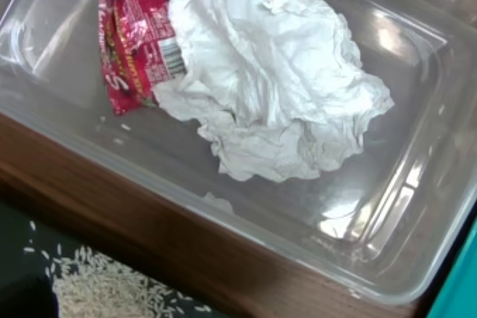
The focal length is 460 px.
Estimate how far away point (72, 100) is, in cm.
31.7
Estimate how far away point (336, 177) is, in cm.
31.6
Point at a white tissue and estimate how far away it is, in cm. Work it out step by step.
Pixel: (276, 89)
Edge pixels: (200, 121), (327, 5)
Span in the image = √((327 − 200)² + (121 − 5)²) = 172 px
True span ≈ 11.5 cm
Distance from the camera = focal length × true span / span in the image = 460 × 11.5 / 172 = 30.8 cm
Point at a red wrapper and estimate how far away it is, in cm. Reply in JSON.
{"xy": [138, 45], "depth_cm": 29.7}
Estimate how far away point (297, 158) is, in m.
0.300
